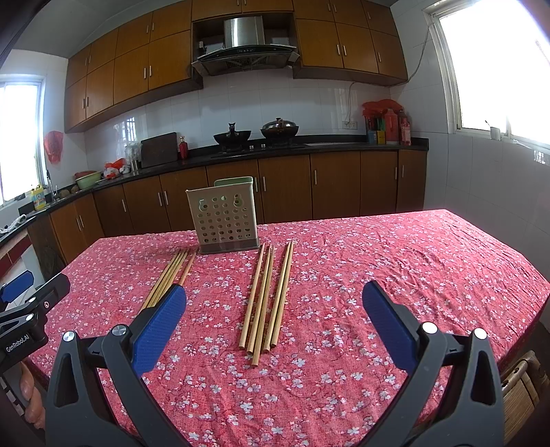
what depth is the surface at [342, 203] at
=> About 1625 mm.
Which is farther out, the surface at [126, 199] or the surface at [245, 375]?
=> The surface at [126, 199].
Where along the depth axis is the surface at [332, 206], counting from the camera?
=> About 1630 mm.
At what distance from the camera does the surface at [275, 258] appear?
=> About 407 mm.
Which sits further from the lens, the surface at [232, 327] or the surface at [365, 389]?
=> The surface at [232, 327].
